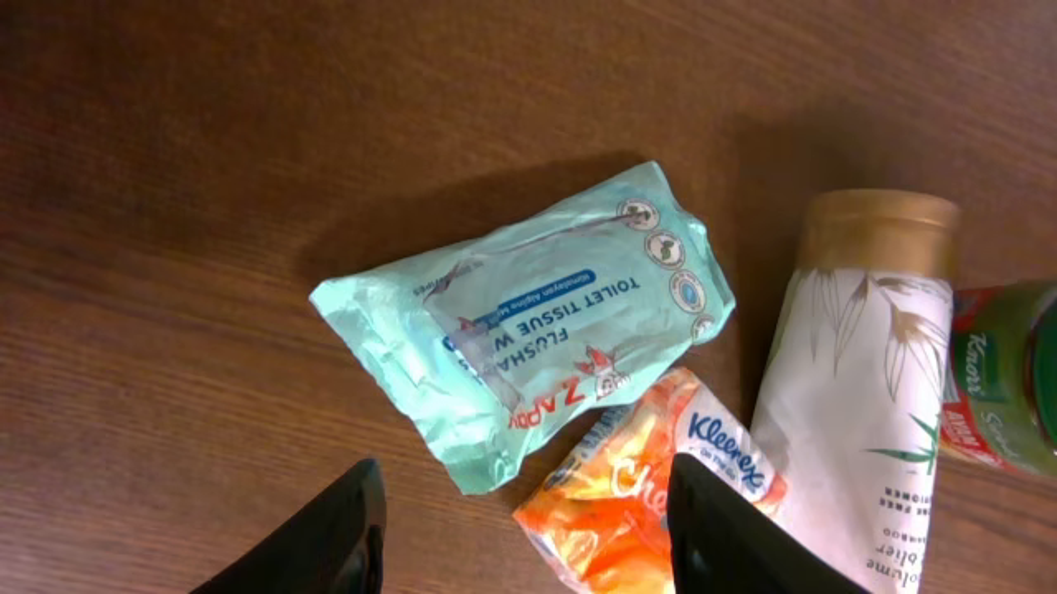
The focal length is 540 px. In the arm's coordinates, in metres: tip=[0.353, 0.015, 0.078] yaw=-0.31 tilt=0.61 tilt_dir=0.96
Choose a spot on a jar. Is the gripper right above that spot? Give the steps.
Jar: pixel (1000, 395)
Spot straight below the gripper: (483, 441)
Error right in the picture ≈ 0.157 m
Error up in the picture ≈ 0.014 m
Picture right, in the arm's axes = (cos(yaw), sin(yaw)) = (cos(-0.31), sin(-0.31)) = (0.952, -0.305)
Picture up, in the arm's axes = (-sin(yaw), cos(yaw)) = (0.305, 0.952)
Move = error right × picture right + error up × picture up = 0.157 × (0.952, -0.305) + 0.014 × (0.305, 0.952) = (0.154, -0.035) m
Goal = tip + move = (0.353, 0.015) + (0.154, -0.035) = (0.507, -0.020) m
Length of the move = √(0.154² + (-0.035)²) = 0.158 m
Lined up (within 0.02 m)? 0.158 ≥ 0.02, so no
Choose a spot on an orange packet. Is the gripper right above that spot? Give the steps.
Orange packet: pixel (592, 520)
Spot straight below the gripper: (483, 441)
Error right in the picture ≈ 0.035 m
Error up in the picture ≈ -0.025 m
Picture right, in the arm's axes = (cos(yaw), sin(yaw)) = (cos(-0.31), sin(-0.31)) = (0.952, -0.305)
Picture up, in the arm's axes = (-sin(yaw), cos(yaw)) = (0.305, 0.952)
Move = error right × picture right + error up × picture up = 0.035 × (0.952, -0.305) + (-0.025) × (0.305, 0.952) = (0.026, -0.034) m
Goal = tip + move = (0.353, 0.015) + (0.026, -0.034) = (0.379, -0.019) m
Length of the move = √(0.026² + (-0.034)²) = 0.043 m
Lined up (within 0.02 m)? 0.043 ≥ 0.02, so no
